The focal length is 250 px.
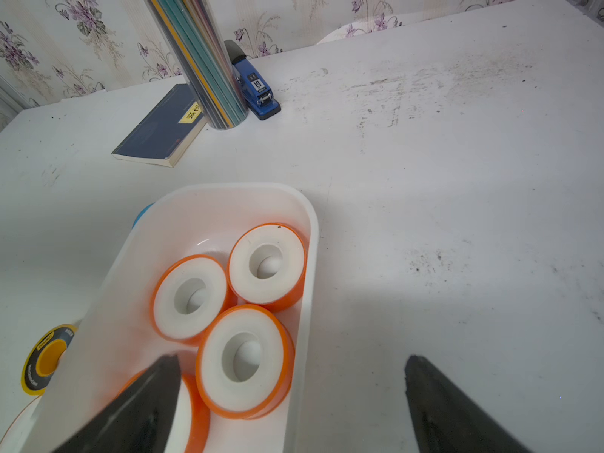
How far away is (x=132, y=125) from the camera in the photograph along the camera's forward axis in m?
0.444

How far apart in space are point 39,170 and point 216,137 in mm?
342

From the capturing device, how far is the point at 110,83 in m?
0.581

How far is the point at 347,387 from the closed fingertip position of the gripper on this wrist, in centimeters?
11.3

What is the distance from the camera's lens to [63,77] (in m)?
0.569

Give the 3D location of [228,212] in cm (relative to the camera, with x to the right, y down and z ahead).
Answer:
(-7.0, -1.3, 23.9)

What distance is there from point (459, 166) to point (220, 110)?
12.08 inches

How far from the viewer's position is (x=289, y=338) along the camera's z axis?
0.632ft

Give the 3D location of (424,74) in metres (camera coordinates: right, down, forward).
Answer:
(0.168, -0.198, 0.366)

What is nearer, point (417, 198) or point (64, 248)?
point (417, 198)

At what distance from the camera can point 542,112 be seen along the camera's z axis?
29.2cm

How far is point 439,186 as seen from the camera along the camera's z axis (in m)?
0.263

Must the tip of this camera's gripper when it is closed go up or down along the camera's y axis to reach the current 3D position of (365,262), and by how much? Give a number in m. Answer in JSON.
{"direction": "up", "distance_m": 0.020}

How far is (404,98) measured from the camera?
345 millimetres

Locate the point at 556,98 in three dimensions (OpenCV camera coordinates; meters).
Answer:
(0.280, -0.132, 0.299)

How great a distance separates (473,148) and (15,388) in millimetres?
505

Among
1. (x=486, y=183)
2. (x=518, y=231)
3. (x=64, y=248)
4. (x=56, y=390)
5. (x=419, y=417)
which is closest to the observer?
(x=419, y=417)

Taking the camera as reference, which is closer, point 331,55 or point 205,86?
point 205,86

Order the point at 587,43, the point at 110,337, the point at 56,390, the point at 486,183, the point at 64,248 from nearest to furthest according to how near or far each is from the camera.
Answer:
the point at 56,390 < the point at 110,337 < the point at 486,183 < the point at 64,248 < the point at 587,43

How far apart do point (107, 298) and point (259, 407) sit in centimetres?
13.6

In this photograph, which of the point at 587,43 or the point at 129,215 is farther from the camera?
the point at 587,43

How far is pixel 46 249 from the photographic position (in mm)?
313

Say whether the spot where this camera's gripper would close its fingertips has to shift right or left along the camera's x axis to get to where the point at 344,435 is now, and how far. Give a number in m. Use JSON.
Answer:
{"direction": "right", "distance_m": 0.033}

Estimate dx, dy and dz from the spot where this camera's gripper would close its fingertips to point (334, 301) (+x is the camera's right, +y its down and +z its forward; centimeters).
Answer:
(3.3, 0.9, 12.3)

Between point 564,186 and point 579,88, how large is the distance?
0.145 m

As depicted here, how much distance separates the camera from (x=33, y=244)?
323 mm

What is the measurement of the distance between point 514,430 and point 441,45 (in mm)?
445
